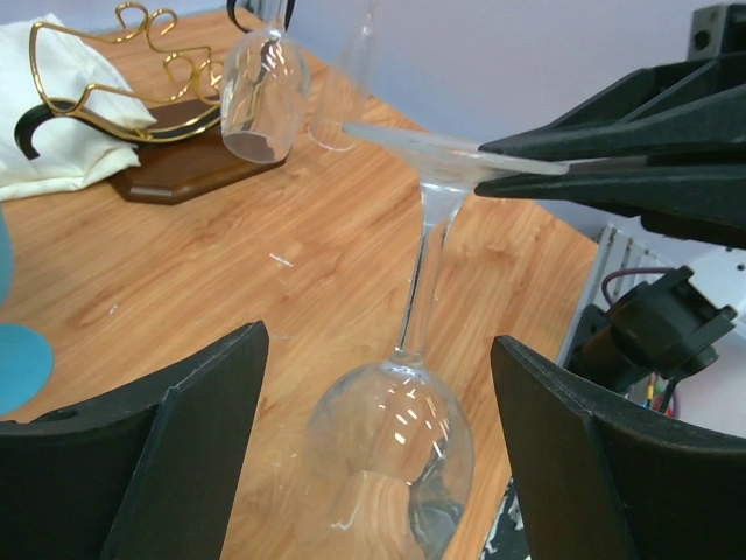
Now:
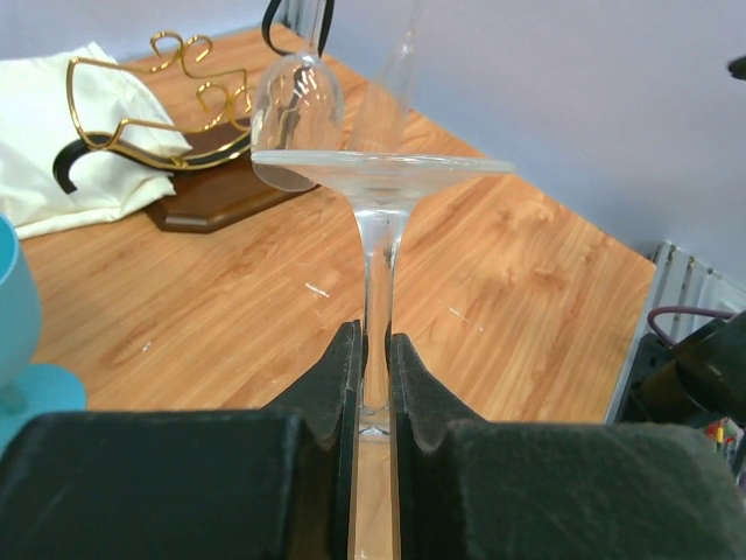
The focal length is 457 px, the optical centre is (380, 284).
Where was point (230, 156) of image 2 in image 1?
[196, 131]
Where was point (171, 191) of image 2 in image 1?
[136, 163]
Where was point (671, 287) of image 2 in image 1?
[612, 266]
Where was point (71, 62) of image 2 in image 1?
[34, 26]
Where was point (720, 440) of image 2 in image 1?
[650, 397]
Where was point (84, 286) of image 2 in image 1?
[48, 251]
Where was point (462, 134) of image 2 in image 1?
[421, 122]
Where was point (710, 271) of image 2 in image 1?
[647, 252]
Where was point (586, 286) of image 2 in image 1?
[535, 262]
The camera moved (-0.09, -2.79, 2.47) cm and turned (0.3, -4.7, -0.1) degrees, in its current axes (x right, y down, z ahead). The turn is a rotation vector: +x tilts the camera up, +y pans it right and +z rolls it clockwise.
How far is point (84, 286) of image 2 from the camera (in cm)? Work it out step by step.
In image 1: (48, 251)
Lens distortion: small
Without the rotation = (48, 251) rotated by (-0.3, 4.7, 0.1) degrees = (102, 255)
Shift in y = 255 − 286 = -31 px
Pixels from centre = 255 − 284 = -29 px
Depth = (focal length × move down − pixels from centre × move ahead) / shift = (457 × (-2.79) − (-29) × 2.47) / (-31) = (-1275.03 − (-71.63)) / (-31) = -1203.4 / (-31) = 38.8 cm
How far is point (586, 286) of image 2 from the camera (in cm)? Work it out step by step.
In image 1: (535, 262)
Lens distortion: small
Without the rotation = (535, 262) rotated by (-0.3, 4.7, 0.1) degrees = (578, 264)
Shift in y = 264 − 286 = -22 px
Pixels from centre = 264 − 284 = -20 px
Depth = (focal length × move down − pixels from centre × move ahead) / shift = (457 × (-2.79) − (-20) × 2.47) / (-22) = (-1275.03 − (-49.4)) / (-22) = -1225.63 / (-22) = 55.7 cm
